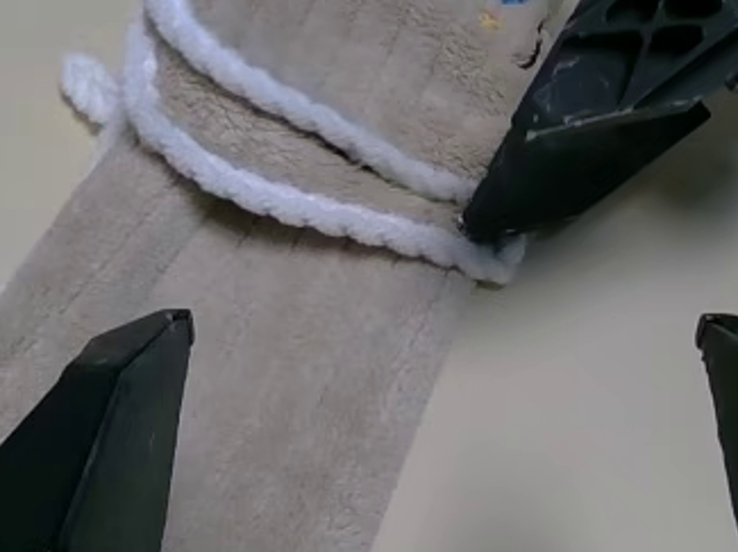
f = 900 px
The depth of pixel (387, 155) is 23.6cm.
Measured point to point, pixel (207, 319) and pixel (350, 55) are 8.7cm apart.
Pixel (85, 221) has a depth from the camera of 23.0cm.
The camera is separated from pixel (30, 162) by 26.1cm.
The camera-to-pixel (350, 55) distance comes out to 25.0cm.
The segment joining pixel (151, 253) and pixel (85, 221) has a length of 2.1cm.
